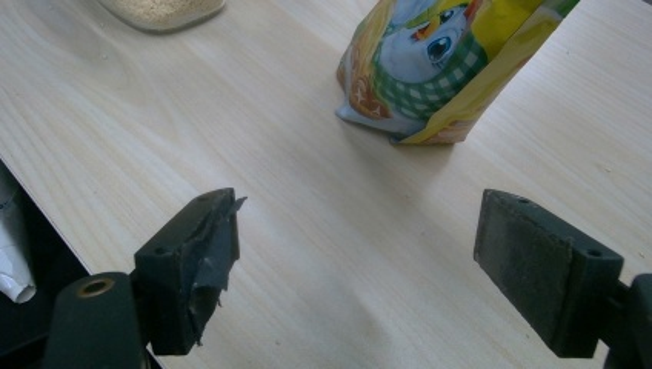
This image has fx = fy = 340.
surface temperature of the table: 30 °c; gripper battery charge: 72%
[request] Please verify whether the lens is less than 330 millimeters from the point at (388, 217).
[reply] Yep.
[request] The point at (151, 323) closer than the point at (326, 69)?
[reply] Yep.
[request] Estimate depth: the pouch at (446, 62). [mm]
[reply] 123 millimeters.
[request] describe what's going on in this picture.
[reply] a gripper with two dark jaws is held open over a light wood-look table. a colourful bag with a cartoon character on it stands near the top, and part of a clear container of small beige grains shows at the top left. something white and rolled-looking sits in the dark area past the table's left edge.
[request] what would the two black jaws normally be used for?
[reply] gripping and picking things up
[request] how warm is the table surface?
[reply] the table surface is at 30 °c.
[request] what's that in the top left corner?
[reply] a clear container of small beige grains
